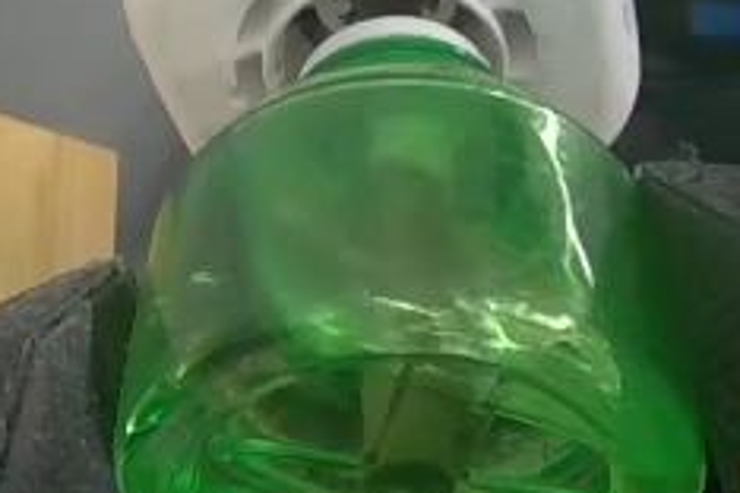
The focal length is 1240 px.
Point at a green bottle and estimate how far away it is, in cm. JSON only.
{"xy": [409, 431], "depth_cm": 9.2}
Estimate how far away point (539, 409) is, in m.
0.088
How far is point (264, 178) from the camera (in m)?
0.100
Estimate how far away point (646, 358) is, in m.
0.088
